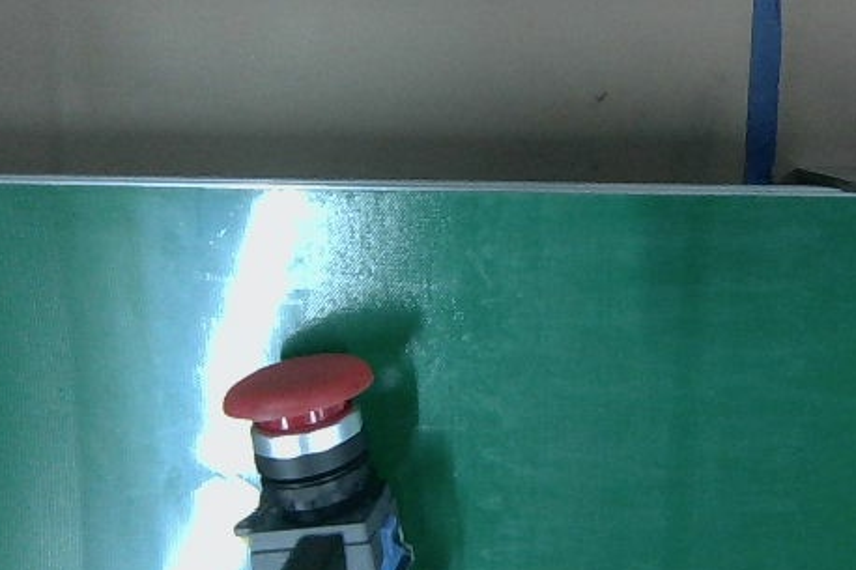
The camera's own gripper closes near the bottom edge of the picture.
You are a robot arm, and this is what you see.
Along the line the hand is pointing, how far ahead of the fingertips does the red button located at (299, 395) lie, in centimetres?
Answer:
6.9cm.
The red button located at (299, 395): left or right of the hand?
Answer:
Left.
